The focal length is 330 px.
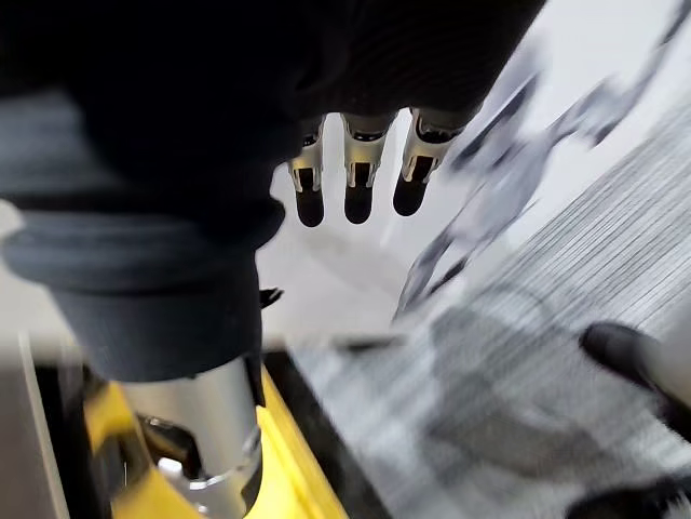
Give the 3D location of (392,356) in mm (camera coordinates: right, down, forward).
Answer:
(112, 173, 662)

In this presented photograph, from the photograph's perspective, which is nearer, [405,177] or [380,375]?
[405,177]

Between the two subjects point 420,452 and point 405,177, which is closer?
point 405,177

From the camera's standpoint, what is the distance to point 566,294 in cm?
56.0

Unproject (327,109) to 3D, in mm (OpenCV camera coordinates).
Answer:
(-2, -34, 69)

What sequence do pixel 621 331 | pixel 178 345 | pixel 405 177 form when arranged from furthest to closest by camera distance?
pixel 621 331
pixel 405 177
pixel 178 345

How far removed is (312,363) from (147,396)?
27.11 inches

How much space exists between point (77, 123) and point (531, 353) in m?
0.672

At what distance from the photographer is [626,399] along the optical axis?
1.719ft

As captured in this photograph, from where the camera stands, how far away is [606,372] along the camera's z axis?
1.757ft

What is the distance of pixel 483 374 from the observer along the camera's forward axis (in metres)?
0.603

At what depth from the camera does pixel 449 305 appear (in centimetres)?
59.5

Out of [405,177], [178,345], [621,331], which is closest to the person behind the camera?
[178,345]

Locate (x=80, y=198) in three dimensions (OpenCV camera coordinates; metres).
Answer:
(-0.036, -0.010, 0.046)

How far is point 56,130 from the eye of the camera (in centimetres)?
4.0

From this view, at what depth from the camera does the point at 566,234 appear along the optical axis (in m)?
0.560

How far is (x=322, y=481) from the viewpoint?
20.87 inches

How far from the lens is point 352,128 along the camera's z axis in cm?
11.9

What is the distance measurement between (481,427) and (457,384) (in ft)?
0.281

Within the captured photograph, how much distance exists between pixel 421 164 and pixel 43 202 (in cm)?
12.2

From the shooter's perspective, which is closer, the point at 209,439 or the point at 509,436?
the point at 209,439

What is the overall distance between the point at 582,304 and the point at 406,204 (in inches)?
21.61

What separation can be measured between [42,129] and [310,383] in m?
0.746
